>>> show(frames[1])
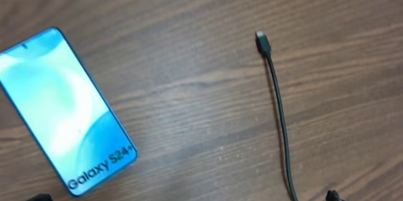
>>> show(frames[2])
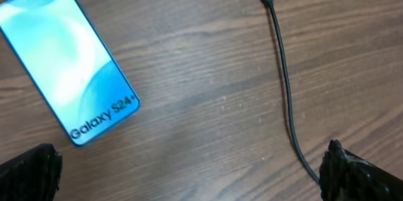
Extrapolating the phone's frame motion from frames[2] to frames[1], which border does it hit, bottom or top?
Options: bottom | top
bottom

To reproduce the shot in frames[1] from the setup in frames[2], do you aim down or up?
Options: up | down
up

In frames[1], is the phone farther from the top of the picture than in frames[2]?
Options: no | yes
yes

